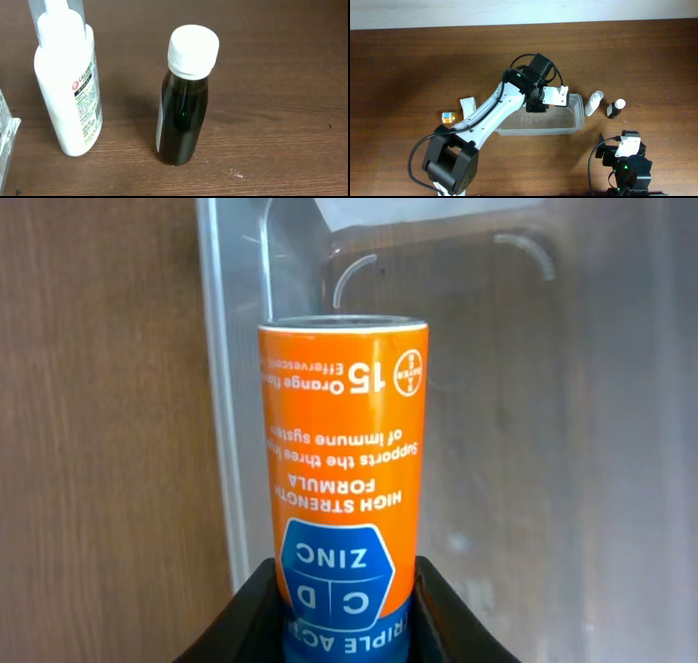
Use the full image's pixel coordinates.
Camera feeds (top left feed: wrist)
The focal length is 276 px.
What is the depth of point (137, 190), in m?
0.22
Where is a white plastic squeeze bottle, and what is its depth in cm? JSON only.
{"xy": [68, 83], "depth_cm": 17.4}
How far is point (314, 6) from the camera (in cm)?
43.1
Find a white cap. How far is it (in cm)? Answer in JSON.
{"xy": [193, 52], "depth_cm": 16.1}
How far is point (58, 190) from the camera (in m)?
0.22
